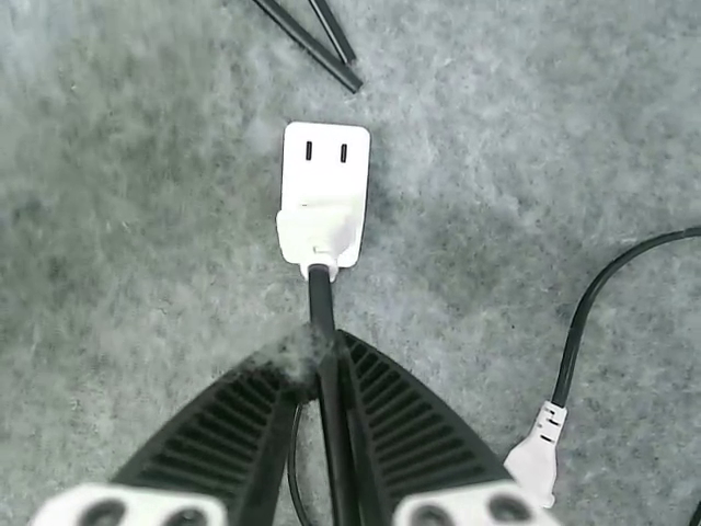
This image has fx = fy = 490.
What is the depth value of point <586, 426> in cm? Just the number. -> 21.3
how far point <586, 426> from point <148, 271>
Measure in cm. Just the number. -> 19.2
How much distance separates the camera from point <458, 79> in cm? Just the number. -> 19.0
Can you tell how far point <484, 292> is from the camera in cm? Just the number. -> 20.2
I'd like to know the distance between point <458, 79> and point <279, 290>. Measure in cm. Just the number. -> 10.7
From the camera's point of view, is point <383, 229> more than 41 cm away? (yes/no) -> no
